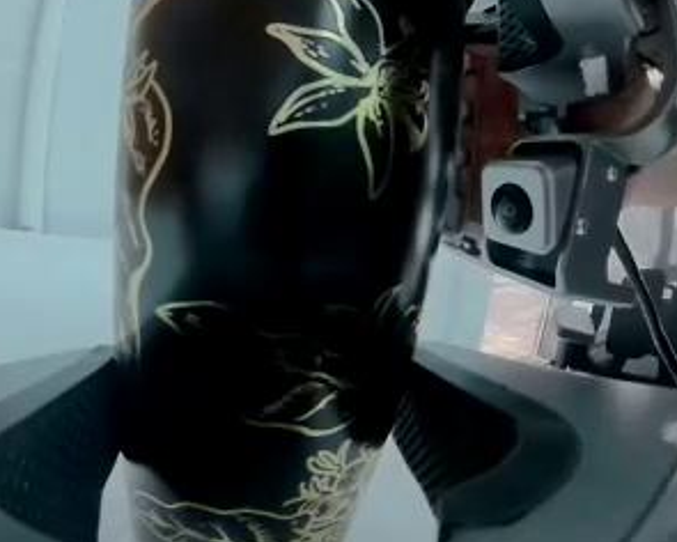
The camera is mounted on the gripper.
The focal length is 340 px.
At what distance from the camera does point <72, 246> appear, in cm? 40.6 cm.
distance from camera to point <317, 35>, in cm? 5.7 cm.
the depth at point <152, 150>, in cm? 6.5 cm.
